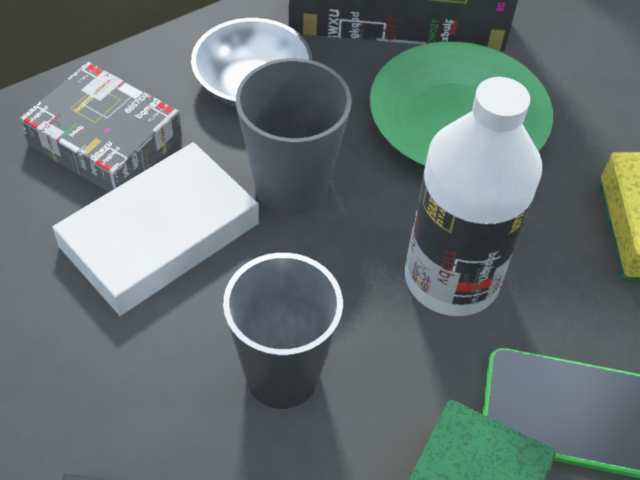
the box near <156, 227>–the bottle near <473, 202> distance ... 0.230 m
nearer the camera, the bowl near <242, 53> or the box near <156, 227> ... the box
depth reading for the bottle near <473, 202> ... 0.536 m
